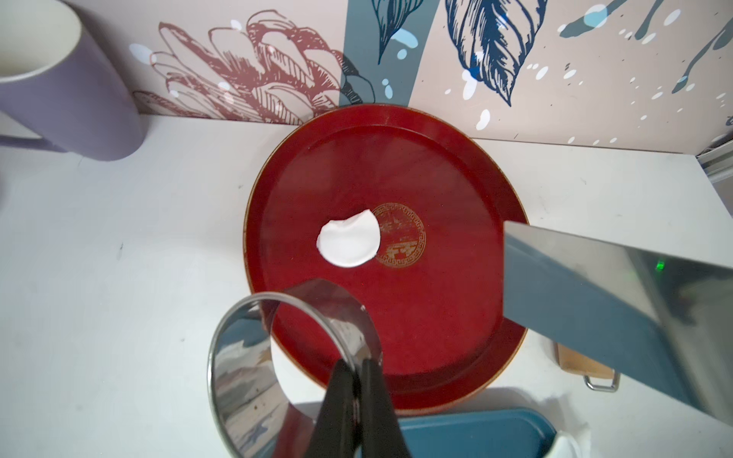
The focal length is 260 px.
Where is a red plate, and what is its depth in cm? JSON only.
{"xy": [397, 166], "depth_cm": 31.8}
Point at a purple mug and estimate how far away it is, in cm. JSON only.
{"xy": [71, 98], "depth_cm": 19.3}
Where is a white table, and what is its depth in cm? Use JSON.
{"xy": [118, 278], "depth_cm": 22.6}
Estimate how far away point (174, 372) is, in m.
0.209
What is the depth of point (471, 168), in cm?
33.3
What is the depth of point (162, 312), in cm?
22.3
